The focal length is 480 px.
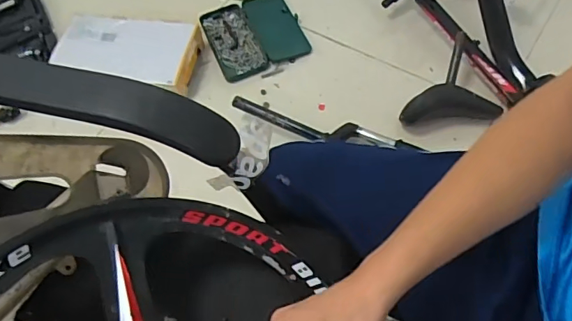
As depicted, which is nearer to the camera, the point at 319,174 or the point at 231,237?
the point at 231,237

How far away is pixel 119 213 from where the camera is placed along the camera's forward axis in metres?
0.44

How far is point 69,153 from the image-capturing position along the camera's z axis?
1.570ft

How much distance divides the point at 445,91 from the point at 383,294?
2.589 feet

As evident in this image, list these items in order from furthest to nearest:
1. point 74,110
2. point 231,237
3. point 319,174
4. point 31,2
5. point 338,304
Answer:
point 31,2 → point 319,174 → point 231,237 → point 74,110 → point 338,304

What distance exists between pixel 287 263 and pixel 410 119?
68.0 cm

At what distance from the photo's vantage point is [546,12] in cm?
129.0

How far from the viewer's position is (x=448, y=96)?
1.06 m

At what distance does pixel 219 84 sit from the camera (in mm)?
1213

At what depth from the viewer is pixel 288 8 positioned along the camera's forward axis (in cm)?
134.0

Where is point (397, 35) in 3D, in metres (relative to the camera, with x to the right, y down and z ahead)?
(0.313, -0.352, 1.338)

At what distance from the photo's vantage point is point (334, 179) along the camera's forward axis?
57.0 centimetres

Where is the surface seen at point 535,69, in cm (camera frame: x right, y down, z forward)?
(58.9, -21.5, 111.4)

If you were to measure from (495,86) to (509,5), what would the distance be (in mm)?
292

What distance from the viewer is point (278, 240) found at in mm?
489

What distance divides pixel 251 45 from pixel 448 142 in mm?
568

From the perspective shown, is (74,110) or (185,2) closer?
(74,110)

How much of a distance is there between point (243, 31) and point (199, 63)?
151 millimetres

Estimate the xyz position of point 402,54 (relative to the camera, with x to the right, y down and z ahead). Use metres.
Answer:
(0.342, -0.309, 1.390)

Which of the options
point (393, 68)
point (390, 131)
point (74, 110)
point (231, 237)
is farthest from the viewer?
point (393, 68)

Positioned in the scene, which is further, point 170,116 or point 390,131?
point 390,131

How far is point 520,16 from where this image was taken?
1.28 m

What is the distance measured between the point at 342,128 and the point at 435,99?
21.7 centimetres
